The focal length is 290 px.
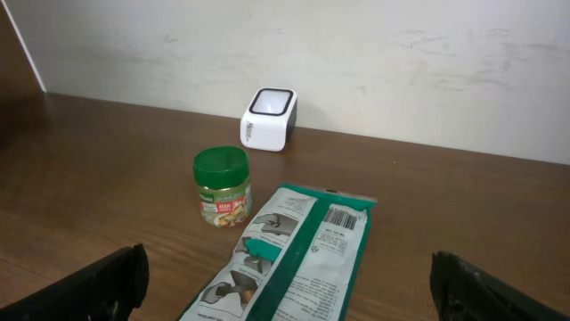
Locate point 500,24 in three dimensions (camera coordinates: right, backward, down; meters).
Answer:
(0.344, -0.452, -0.213)

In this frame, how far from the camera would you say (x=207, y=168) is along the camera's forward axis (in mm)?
328

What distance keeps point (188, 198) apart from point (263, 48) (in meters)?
0.359

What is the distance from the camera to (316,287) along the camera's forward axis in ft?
0.894

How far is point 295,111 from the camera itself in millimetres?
609

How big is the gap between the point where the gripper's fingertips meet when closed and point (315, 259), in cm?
22.1

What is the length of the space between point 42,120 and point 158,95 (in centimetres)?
27.7

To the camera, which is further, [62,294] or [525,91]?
[525,91]

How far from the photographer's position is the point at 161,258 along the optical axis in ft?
1.060

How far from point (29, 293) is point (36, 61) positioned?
2.909 feet

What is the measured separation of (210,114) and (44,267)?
48.8 centimetres

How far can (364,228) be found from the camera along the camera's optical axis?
34.3cm

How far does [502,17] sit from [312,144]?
0.368 metres

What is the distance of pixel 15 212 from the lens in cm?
39.4

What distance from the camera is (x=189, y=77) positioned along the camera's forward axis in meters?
0.708

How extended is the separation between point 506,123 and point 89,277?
2.082 ft

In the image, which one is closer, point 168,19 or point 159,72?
point 168,19

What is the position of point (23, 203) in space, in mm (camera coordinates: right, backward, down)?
(-371, -410, 63)

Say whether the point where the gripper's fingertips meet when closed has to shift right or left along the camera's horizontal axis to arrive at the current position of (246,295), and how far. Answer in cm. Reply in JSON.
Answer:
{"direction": "left", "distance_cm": 3.2}

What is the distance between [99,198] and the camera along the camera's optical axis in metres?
0.423

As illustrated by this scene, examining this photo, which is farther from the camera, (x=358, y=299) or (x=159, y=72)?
(x=159, y=72)

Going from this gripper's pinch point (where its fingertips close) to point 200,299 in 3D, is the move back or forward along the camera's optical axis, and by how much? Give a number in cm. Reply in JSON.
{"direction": "forward", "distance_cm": 17.2}

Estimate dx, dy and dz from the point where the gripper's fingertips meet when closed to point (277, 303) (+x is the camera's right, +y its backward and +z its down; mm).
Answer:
(-4, -159, 92)

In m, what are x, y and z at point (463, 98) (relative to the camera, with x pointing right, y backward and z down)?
(0.327, -0.518, -0.110)

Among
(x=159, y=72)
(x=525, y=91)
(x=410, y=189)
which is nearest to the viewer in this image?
(x=410, y=189)

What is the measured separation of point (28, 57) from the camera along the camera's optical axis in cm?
87.4

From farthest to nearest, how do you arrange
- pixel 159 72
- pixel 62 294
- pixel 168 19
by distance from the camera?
pixel 159 72, pixel 168 19, pixel 62 294
